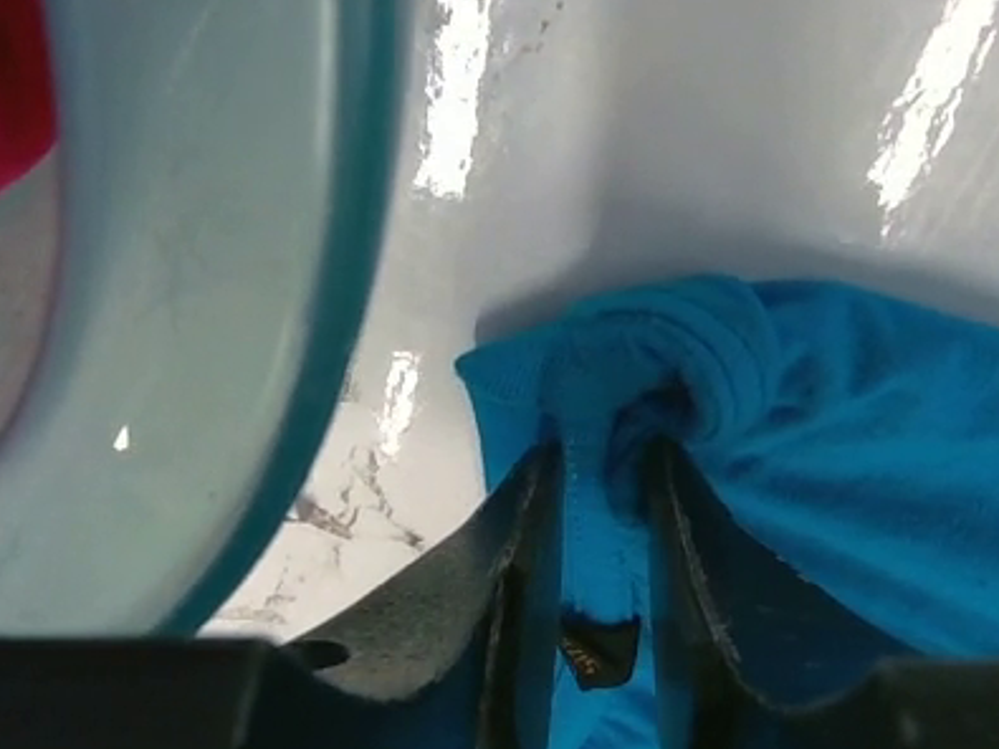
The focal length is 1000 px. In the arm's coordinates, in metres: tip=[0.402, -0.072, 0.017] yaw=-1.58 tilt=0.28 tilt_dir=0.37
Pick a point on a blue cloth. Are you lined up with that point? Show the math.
Blue cloth: pixel (982, 492)
Spot straight below the gripper: (601, 463)
Error right in the image ≈ 0.056 m
Error up in the image ≈ 0.001 m
Image right, in the arm's axes = (cos(yaw), sin(yaw)) = (cos(-1.58), sin(-1.58)) = (-0.009, -1.000)
Image up, in the arm's axes = (-sin(yaw), cos(yaw)) = (1.000, -0.009)
Move = error right × image right + error up × image up = 0.056 × (-0.009, -1.000) + 0.001 × (1.000, -0.009) = (0.000, -0.056) m
New position = tip + move = (0.402, -0.072) + (0.000, -0.056) = (0.402, -0.128) m
Distance to move = √(0.000² + (-0.056)²) = 0.056 m
Lined up (within 0.02 m)? 0.056 ≥ 0.02, so no
